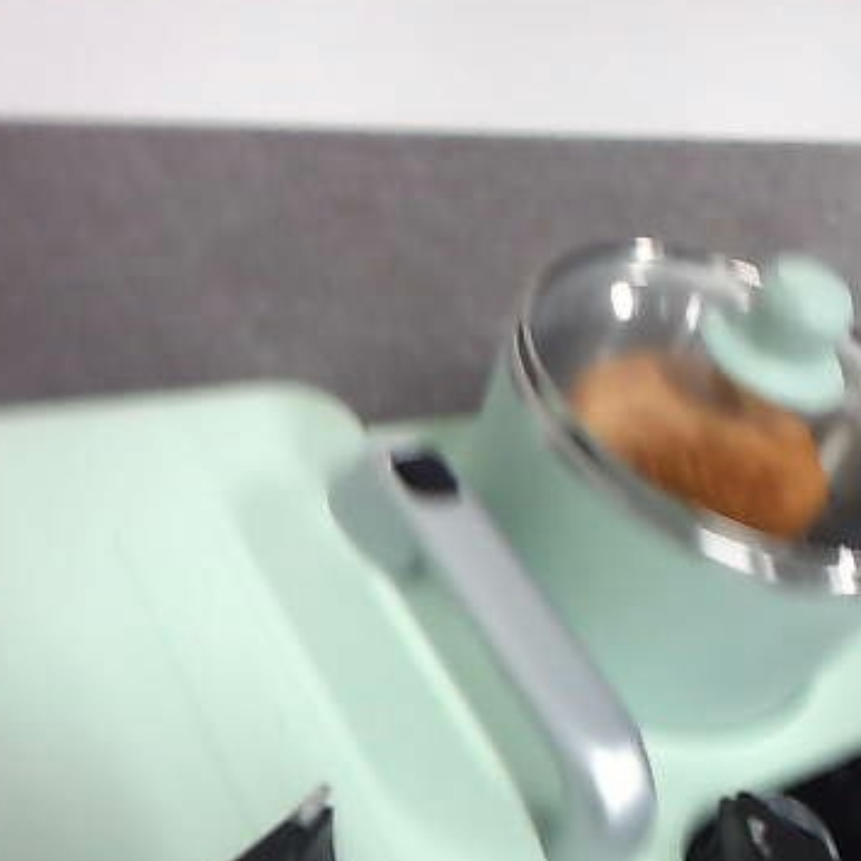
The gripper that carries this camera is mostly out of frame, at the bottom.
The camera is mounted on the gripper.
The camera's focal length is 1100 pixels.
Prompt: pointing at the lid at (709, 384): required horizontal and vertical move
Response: 57 mm to the right / 2 mm up

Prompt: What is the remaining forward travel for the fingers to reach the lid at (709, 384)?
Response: 248 mm

